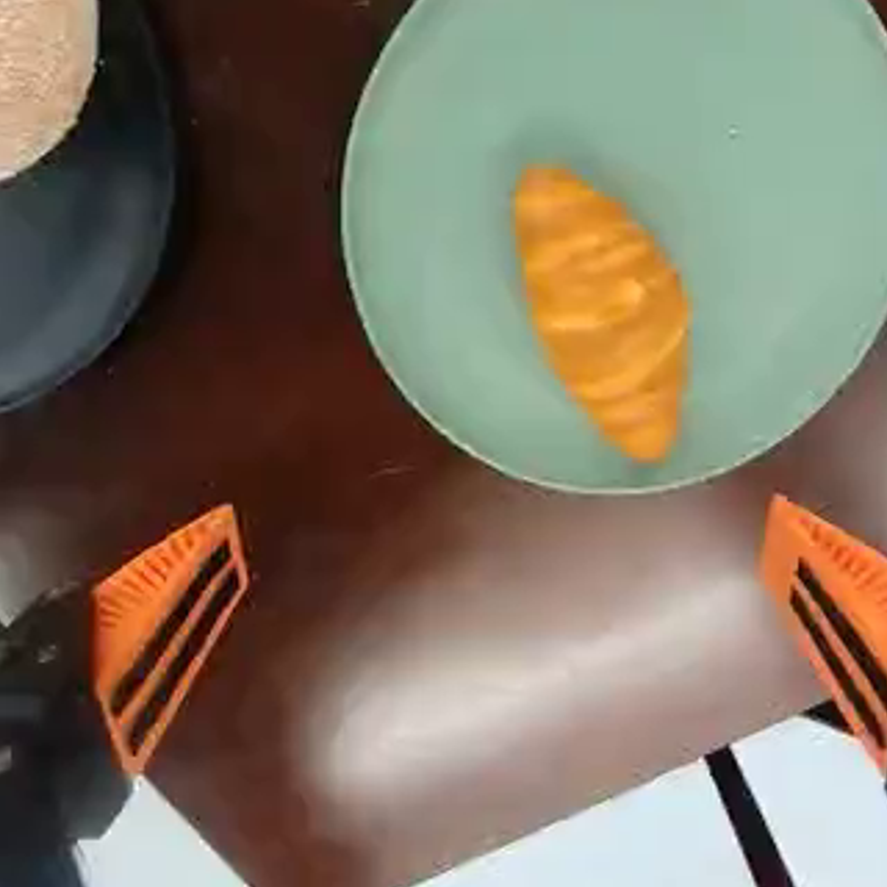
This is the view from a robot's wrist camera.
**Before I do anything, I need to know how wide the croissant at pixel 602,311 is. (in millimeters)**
65 mm

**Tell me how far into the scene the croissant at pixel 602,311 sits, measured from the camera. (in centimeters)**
27.7 cm

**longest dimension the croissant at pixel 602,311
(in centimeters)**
13.7 cm

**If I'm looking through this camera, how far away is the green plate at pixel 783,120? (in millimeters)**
291 mm

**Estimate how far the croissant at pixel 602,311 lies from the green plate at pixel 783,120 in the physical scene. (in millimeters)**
119 mm

